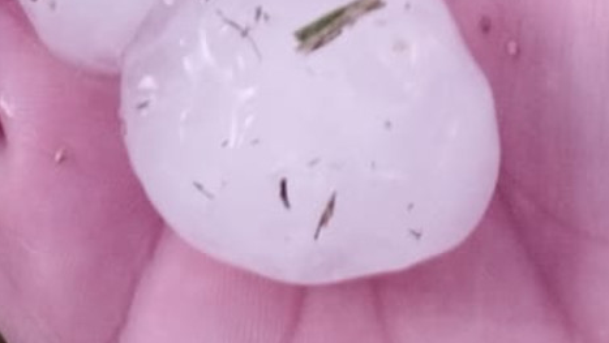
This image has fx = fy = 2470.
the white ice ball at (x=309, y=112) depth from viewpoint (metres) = 0.279
